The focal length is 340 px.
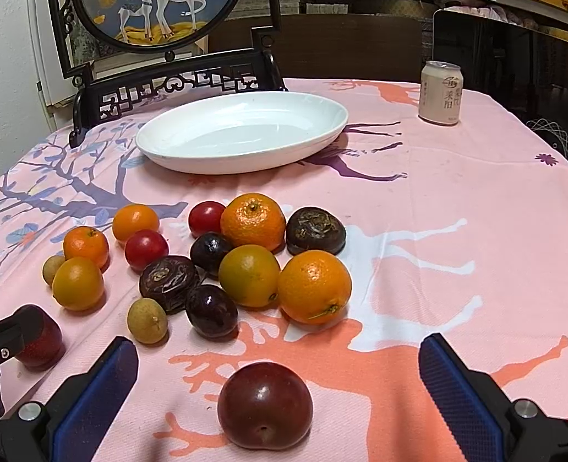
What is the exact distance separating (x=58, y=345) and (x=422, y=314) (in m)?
0.224

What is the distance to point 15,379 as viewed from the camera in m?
0.152

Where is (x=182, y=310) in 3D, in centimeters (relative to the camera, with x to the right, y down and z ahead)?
(-6.4, 5.0, 20.2)

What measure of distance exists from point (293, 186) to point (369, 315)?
6.30 inches

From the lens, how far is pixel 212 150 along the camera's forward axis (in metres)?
0.384

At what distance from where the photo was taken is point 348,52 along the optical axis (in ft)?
3.627

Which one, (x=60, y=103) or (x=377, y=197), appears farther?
(x=60, y=103)

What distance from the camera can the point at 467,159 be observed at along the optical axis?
34.5cm

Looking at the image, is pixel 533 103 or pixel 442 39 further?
pixel 533 103

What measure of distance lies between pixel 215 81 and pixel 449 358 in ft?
1.978

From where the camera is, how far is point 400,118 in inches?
18.26

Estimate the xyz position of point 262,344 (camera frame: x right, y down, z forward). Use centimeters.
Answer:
(-1.2, 6.3, 18.1)

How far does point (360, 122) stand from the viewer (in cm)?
45.1

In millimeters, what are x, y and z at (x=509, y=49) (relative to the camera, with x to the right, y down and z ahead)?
(1789, -1456, 1961)

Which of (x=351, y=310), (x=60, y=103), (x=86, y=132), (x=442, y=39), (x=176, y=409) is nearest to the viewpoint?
(x=176, y=409)

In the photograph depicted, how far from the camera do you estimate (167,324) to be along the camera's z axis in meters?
0.183

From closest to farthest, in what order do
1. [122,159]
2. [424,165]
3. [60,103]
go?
[424,165]
[122,159]
[60,103]

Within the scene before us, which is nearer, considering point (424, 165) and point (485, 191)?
point (485, 191)

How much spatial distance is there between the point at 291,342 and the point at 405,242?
0.117 metres

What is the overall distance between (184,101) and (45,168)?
0.281m

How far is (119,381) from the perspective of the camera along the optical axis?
0.304 ft

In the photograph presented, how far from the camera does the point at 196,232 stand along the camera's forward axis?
250 mm

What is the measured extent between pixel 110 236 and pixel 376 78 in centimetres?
114.3
